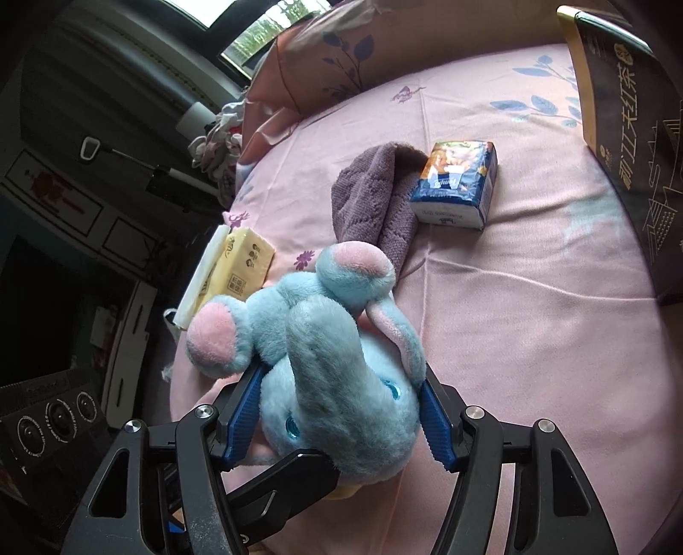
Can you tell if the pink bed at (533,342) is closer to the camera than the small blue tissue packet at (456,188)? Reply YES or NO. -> YES
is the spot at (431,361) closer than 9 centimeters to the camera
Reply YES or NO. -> NO
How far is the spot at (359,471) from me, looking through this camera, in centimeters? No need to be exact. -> The depth is 7 centimeters.
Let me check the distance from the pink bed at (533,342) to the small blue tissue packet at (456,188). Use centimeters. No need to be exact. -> Roughly 10 centimeters.
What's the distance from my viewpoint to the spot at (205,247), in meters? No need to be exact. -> Its depth is about 1.69 meters.
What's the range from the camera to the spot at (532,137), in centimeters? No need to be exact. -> It's 15 centimeters away.
